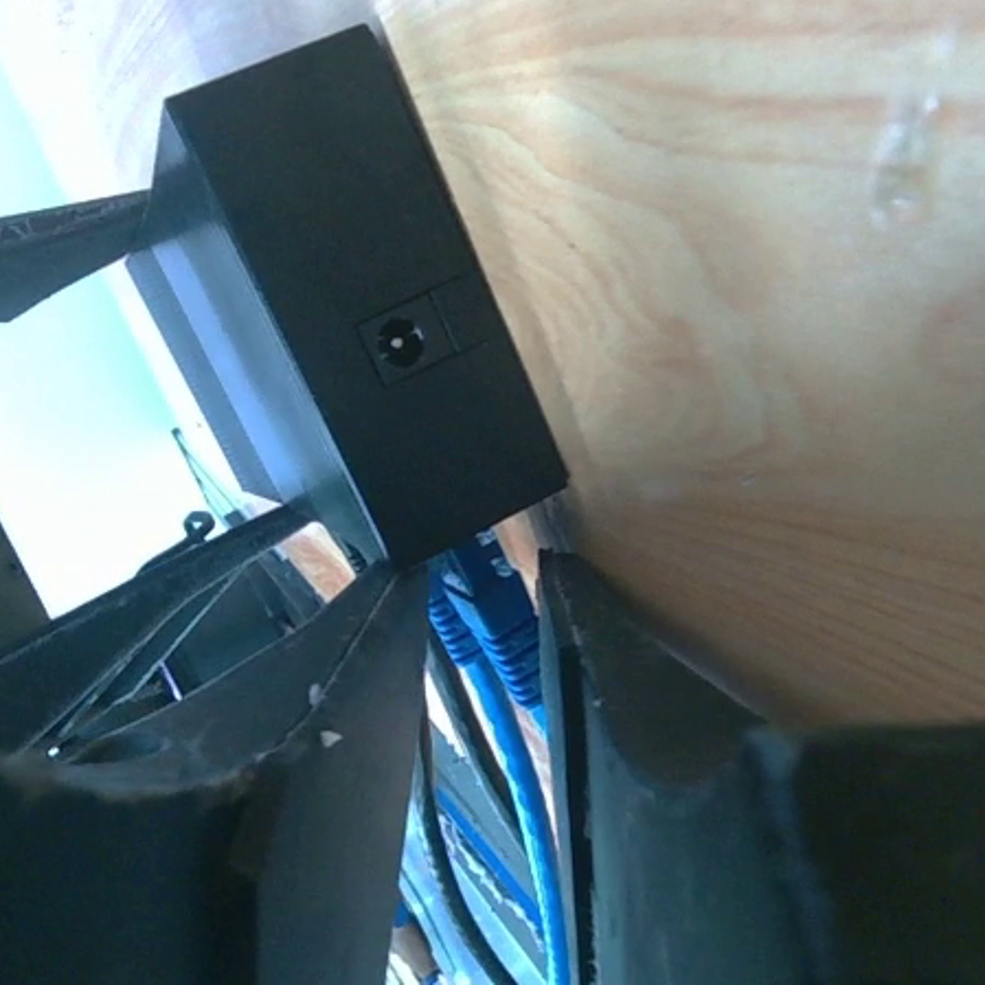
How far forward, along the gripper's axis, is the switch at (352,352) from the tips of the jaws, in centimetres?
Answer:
0.6 centimetres or so.
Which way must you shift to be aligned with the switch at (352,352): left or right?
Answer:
Left, as far as I can tell.
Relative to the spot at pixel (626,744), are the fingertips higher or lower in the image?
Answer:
In the image, the fingertips appear higher than the spot at pixel (626,744).
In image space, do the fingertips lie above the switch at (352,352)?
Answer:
No.
